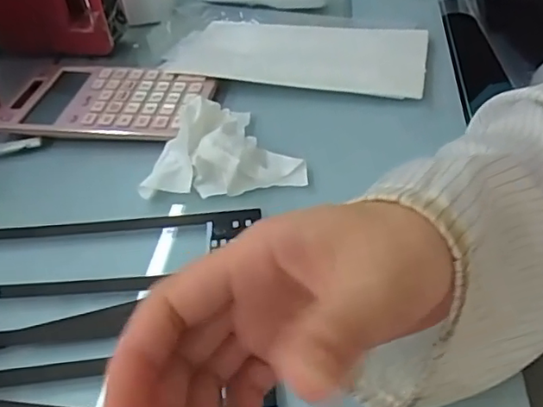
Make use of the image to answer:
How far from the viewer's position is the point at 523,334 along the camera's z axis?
258mm

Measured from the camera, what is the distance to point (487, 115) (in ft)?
1.270

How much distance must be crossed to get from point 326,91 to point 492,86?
0.736 m

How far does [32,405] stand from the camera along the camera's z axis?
0.297m

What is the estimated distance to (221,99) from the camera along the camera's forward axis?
51.6cm

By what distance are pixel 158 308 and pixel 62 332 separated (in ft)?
0.543

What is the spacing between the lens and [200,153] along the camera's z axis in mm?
412

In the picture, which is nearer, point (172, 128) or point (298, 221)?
point (298, 221)

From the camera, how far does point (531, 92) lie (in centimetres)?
34.4

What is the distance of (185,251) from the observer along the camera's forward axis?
0.372 metres

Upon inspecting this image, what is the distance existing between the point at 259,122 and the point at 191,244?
0.157 m

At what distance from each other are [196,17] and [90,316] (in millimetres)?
409

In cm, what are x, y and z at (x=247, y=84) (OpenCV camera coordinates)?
(-2.2, -10.6, 51.3)

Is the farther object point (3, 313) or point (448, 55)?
point (448, 55)

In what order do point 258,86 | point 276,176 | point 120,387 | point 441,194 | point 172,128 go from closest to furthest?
point 120,387
point 441,194
point 276,176
point 172,128
point 258,86

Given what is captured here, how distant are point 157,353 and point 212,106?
266mm

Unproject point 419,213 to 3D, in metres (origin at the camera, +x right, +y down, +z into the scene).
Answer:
(0.052, 0.003, 0.199)

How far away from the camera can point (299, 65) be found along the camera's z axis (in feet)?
1.733

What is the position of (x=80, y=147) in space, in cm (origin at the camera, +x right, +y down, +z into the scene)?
(-15.8, -4.7, 47.7)

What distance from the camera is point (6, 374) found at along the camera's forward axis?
0.312m

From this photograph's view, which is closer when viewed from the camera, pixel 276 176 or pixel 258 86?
pixel 276 176

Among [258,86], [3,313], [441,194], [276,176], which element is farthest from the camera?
[258,86]

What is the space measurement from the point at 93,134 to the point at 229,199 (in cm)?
14.2
